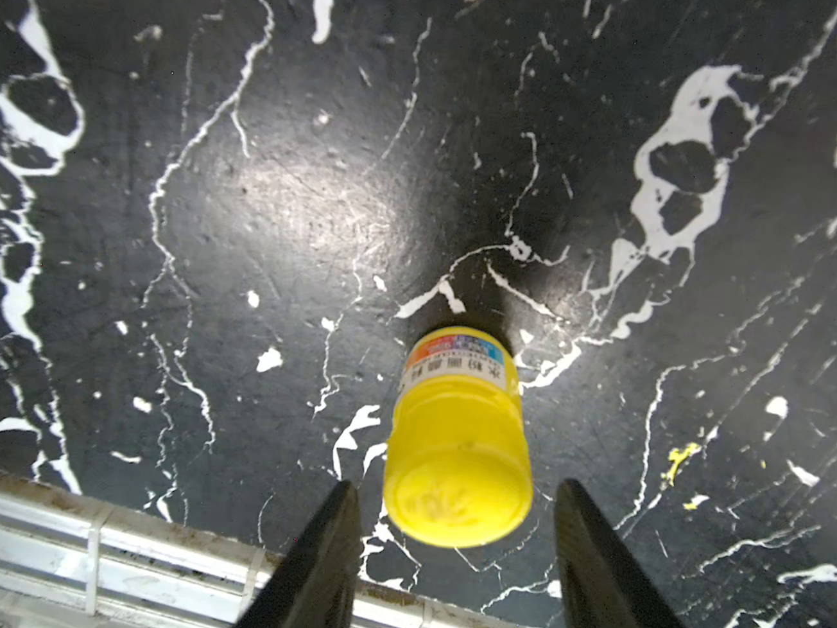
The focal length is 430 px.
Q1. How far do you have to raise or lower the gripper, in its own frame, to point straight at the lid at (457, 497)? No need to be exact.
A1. 5 mm up

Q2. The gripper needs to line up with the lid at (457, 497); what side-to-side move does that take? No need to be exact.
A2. 1 mm to the left

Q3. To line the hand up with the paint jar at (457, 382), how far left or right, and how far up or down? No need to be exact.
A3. 1 mm to the left; 18 mm up

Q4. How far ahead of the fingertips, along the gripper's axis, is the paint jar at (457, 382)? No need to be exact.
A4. 16 mm

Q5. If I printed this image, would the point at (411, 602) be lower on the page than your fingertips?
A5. yes

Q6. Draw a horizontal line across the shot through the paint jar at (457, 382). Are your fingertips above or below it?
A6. below

